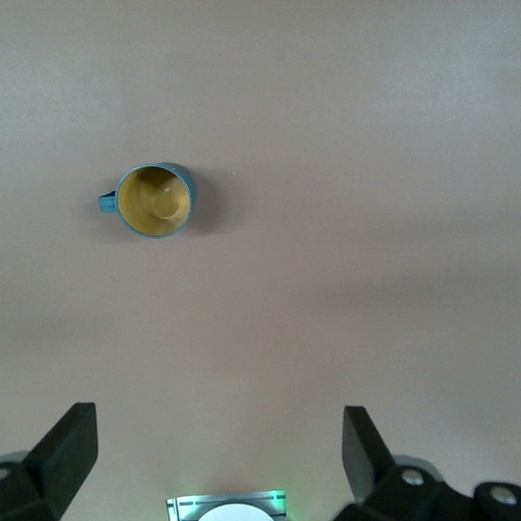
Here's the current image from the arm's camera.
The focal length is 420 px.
If this photo were cut into a left photo and a right photo, which one, left or right, would the handle at (107, 201) mostly fit into? -> left
Sweeping left in the camera image, does the gripper travel toward or away from the cup at (153, 200)? -> toward
If the cup at (153, 200) were pushed to the left in the image, would it end up nearer the photo's centre? -> no
